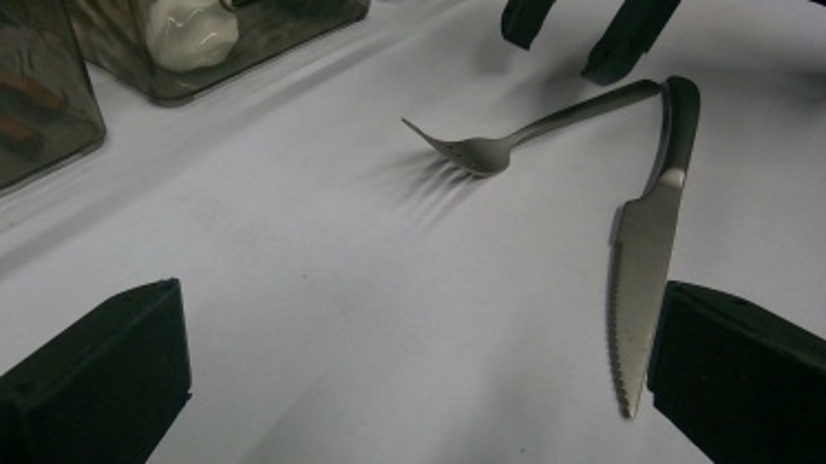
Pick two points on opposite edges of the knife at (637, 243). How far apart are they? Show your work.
Physical span ≈ 2.2 cm
Endpoints: (614, 239), (670, 250)
Apparent span = √((670 - 614)² + (250 - 239)²) = 57 px
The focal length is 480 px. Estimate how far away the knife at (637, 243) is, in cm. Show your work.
Depth = focal length × physical span / apparent span = 480 × 2.2 / 57 = 18.5 cm
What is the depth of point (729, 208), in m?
0.210
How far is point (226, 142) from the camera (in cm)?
19.3
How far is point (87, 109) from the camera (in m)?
0.169
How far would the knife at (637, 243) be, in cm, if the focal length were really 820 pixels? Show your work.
Depth = focal length × physical span / apparent span = 820 × 2.2 / 57 = 31.6 cm
